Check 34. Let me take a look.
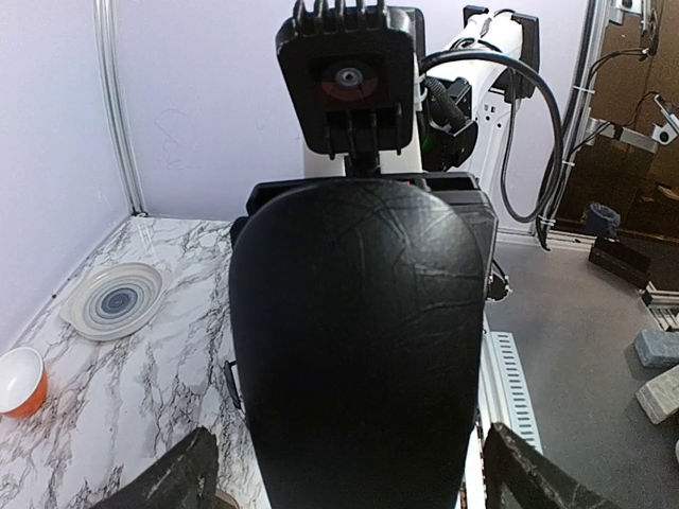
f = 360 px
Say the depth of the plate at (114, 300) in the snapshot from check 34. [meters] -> approximately 0.536 m
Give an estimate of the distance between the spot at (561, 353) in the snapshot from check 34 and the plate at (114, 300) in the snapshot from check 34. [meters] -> approximately 0.759 m
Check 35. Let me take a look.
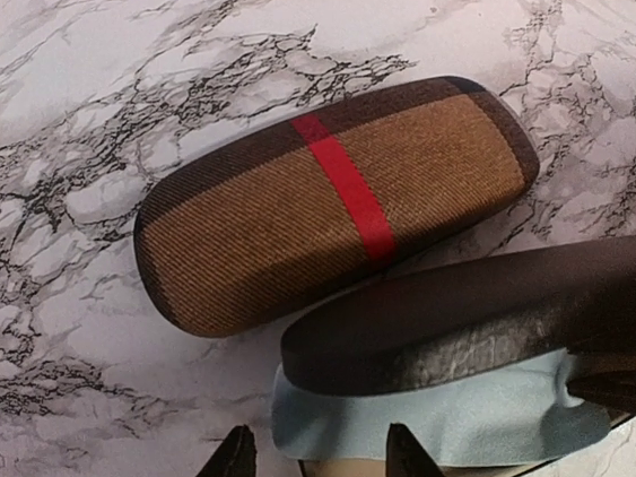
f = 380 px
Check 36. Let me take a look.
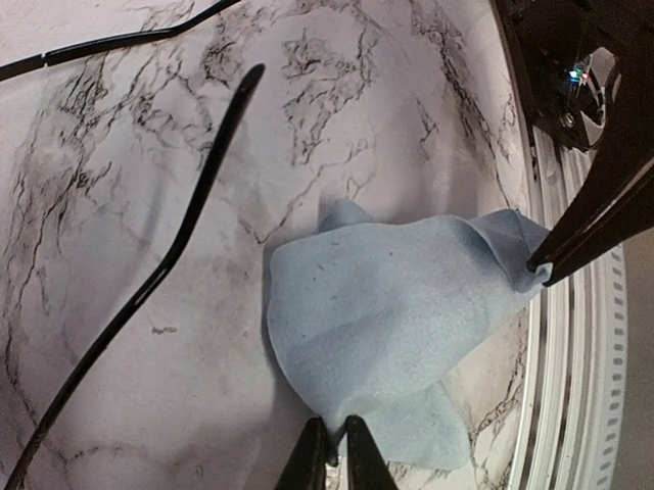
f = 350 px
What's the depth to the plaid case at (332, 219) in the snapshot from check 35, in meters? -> approximately 0.109 m
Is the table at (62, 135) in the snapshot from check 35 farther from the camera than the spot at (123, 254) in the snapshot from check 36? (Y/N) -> Y
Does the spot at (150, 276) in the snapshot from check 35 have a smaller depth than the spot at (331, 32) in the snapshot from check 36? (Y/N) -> Y
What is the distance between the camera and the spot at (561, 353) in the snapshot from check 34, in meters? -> approximately 0.496 m
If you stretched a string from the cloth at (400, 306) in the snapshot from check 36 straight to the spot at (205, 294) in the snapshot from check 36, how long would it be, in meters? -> approximately 0.059 m
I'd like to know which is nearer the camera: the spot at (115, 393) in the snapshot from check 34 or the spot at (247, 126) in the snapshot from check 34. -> the spot at (115, 393) in the snapshot from check 34
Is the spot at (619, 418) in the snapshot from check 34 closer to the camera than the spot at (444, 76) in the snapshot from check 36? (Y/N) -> N
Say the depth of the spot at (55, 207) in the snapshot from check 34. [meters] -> approximately 0.559 m
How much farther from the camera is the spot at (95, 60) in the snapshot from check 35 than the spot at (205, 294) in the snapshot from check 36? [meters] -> 0.074 m
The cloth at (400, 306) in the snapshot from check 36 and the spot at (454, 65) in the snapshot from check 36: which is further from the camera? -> the spot at (454, 65) in the snapshot from check 36
